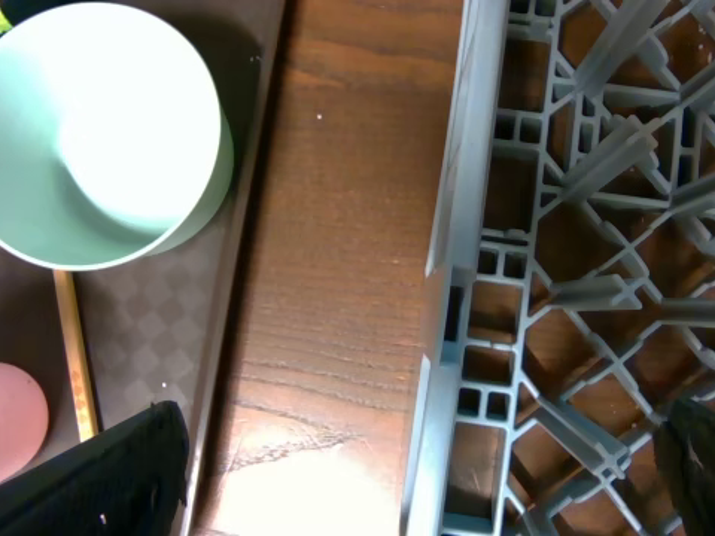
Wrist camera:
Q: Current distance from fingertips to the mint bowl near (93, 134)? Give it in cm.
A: That's about 25.5 centimeters.
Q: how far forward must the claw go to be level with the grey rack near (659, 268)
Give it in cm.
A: About 15.2 centimeters along the axis.
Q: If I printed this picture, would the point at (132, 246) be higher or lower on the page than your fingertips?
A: In the picture, the point at (132, 246) appears higher than the fingertips.
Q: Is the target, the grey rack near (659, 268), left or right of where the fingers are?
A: Right for the grey rack near (659, 268).
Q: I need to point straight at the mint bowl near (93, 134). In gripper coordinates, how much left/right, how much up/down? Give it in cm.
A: You'd move 17.2 centimeters left and 2.9 centimeters up.
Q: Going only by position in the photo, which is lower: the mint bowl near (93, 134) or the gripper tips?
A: In the photo, the gripper tips appear lower than the mint bowl near (93, 134).
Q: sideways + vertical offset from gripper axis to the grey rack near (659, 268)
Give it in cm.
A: Shift 12.3 centimeters right and 3.2 centimeters down.
